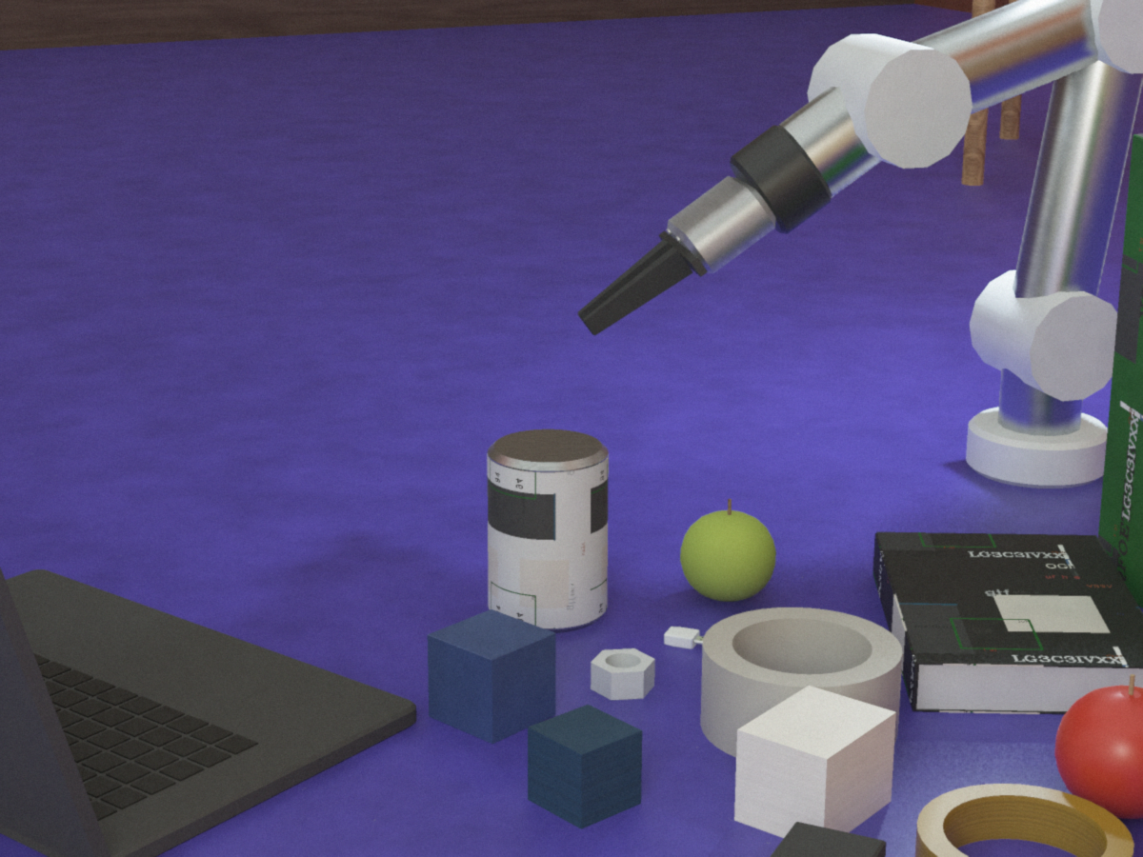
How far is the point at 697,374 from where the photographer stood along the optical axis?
1798 mm

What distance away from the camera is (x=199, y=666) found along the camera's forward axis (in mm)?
1173

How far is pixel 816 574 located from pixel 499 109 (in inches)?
79.42

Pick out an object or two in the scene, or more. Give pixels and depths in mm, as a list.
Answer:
- cube [584,766]: 1008 mm
- nut [622,674]: 1156 mm

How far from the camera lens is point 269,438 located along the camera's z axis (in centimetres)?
161.9

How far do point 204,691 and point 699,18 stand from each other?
140.13 inches

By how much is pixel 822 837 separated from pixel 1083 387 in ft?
2.19

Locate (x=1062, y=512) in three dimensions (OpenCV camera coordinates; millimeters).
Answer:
(350, 60, 1462)

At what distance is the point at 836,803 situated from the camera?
1.00 m

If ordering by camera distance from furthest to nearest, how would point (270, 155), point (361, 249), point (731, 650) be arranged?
1. point (270, 155)
2. point (361, 249)
3. point (731, 650)

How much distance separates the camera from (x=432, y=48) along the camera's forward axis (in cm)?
398.9

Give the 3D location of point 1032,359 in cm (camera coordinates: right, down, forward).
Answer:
(33.2, -5.0, 147.7)

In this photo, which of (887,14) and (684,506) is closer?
(684,506)

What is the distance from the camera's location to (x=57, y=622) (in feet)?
4.05

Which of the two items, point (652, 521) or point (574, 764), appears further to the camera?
point (652, 521)

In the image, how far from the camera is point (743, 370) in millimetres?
1811

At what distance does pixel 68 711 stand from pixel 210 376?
70.3cm

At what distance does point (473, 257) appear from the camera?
2237 millimetres
